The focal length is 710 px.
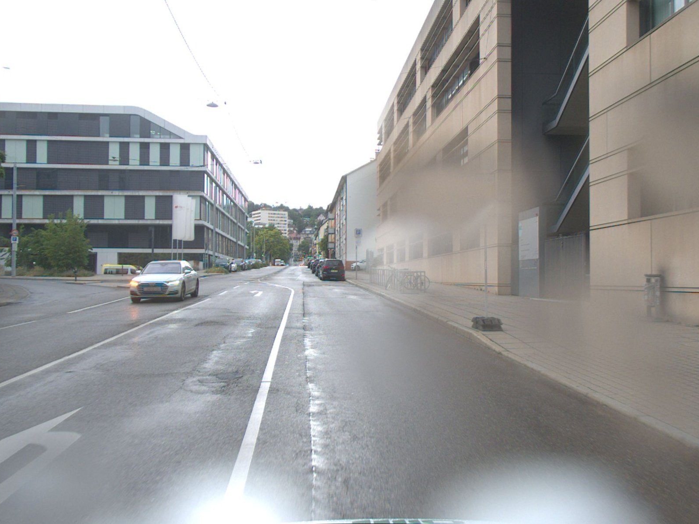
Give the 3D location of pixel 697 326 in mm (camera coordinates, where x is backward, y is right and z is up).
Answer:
(-13944, 6979, -1233)

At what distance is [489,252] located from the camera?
1223 inches

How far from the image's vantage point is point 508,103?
29749mm

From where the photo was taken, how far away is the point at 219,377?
943 centimetres

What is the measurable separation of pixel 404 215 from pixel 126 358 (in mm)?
47193

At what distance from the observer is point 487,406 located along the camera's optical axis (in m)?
7.48

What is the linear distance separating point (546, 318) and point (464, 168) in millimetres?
20570

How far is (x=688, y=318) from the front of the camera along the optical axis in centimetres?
1491

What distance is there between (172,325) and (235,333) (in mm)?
2765

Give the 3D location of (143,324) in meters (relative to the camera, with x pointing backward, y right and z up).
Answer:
(-16.92, -4.89, -1.41)

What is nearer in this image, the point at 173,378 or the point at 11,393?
the point at 11,393

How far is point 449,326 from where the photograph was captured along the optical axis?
52.9ft

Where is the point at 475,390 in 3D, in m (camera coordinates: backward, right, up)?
(-8.39, 1.50, -1.46)

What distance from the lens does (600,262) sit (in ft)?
63.5

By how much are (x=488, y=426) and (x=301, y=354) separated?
516 cm

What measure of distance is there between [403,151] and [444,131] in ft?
69.8

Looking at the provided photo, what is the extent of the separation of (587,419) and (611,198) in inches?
515

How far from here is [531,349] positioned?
11.7 metres

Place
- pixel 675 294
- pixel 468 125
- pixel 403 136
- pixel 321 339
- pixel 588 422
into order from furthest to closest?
pixel 403 136 → pixel 468 125 → pixel 675 294 → pixel 321 339 → pixel 588 422

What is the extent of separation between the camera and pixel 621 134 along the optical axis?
1810cm

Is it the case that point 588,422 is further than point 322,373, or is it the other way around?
point 322,373

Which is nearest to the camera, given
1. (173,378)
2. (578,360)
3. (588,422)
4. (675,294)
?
(588,422)

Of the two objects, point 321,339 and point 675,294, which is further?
point 675,294
